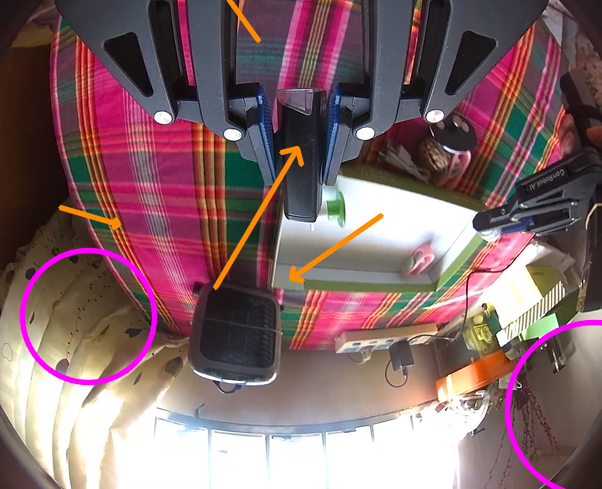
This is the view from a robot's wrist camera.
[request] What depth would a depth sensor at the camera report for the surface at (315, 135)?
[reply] 9.6 cm.
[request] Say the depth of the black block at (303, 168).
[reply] 10.4 cm.
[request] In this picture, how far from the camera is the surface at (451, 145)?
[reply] 15.0 cm.
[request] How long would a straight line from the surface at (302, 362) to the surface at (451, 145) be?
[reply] 56.3 cm.
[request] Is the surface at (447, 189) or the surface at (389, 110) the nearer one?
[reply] The surface at (389, 110).
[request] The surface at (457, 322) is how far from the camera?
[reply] 52.3 cm.
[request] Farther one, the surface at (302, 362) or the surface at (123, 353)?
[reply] The surface at (302, 362).
